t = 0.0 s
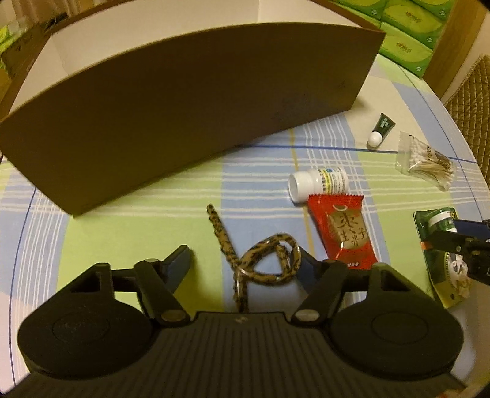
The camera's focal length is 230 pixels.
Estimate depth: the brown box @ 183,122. 153 mm
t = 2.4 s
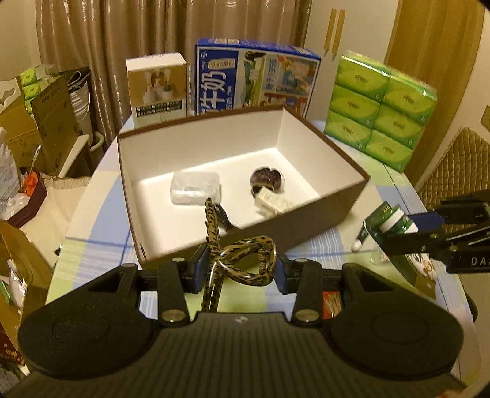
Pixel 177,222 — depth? 365 mm
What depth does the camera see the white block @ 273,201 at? 351 mm
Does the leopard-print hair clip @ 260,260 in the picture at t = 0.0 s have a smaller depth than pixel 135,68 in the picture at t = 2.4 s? yes
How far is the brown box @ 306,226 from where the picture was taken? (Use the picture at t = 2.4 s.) 311 mm
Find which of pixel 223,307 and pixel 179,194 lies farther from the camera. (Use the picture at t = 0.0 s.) pixel 179,194
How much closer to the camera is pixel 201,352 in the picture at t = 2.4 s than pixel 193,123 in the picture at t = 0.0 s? 114 mm
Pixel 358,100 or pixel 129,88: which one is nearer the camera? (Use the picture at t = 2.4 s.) pixel 129,88
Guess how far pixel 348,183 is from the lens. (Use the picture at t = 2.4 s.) 359 mm
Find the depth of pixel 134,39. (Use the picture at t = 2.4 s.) 1056 mm
